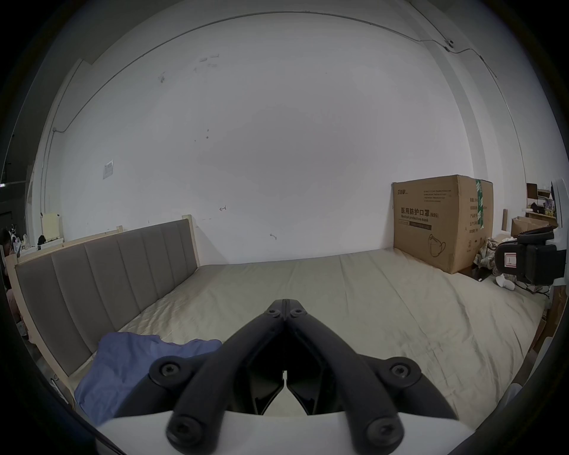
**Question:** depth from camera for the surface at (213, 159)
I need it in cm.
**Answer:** Seen from the camera, the surface at (213, 159) lies at a depth of 105.3 cm.

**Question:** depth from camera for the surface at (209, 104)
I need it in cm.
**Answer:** Seen from the camera, the surface at (209, 104) lies at a depth of 97.6 cm.

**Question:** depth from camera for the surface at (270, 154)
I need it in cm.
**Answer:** Seen from the camera, the surface at (270, 154) lies at a depth of 104.6 cm.

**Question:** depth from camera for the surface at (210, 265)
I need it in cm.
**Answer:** Seen from the camera, the surface at (210, 265) lies at a depth of 111.7 cm.

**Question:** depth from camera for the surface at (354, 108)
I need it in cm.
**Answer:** Seen from the camera, the surface at (354, 108) lies at a depth of 96.8 cm.

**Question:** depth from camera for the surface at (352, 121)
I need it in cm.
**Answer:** Seen from the camera, the surface at (352, 121) lies at a depth of 99.0 cm.

